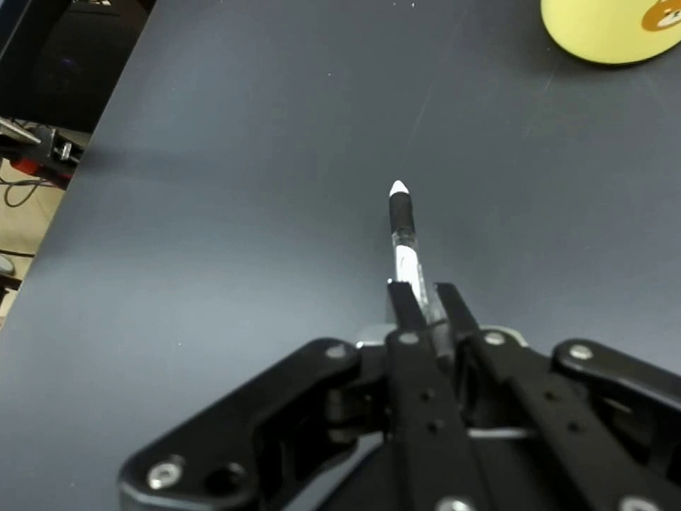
Report the depth value at the jointed linkages at (250, 408). In centimetres, please. Round it. 10
